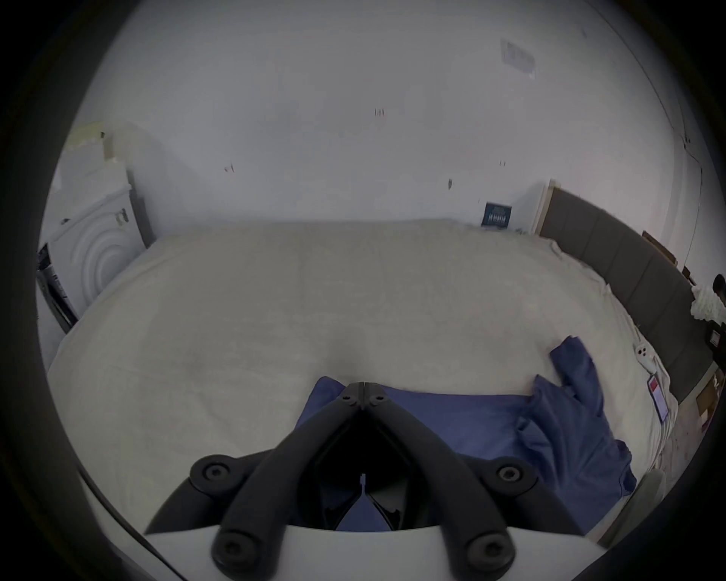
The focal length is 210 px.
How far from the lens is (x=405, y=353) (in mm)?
345

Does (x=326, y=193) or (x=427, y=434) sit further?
(x=326, y=193)

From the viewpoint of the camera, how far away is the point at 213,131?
23.65 inches

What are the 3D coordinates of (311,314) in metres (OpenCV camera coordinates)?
(-0.101, 0.045, 0.407)

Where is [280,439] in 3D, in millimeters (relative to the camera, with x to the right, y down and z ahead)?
(-108, 193, 222)

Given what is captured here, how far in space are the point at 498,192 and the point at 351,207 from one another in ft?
2.446

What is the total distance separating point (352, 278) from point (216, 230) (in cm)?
68.8

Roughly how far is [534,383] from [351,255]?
0.533m

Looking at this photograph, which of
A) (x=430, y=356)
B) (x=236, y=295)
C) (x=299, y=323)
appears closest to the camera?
(x=430, y=356)

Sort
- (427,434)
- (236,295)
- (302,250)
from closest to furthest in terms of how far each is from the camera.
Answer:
(427,434) < (236,295) < (302,250)

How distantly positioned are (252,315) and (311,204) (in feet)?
2.117

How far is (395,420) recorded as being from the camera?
73mm

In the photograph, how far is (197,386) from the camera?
256mm

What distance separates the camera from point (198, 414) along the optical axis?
223 mm

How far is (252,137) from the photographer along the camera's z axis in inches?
26.03

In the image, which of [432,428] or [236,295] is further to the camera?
[236,295]

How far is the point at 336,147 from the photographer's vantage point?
0.737m

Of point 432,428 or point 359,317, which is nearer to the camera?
point 432,428

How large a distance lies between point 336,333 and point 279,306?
5.54 inches

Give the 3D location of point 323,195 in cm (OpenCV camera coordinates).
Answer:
(-17.4, -41.1, 85.6)

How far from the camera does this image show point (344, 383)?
295 mm

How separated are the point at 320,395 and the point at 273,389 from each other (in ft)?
0.245

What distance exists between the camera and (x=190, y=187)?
2.405 ft
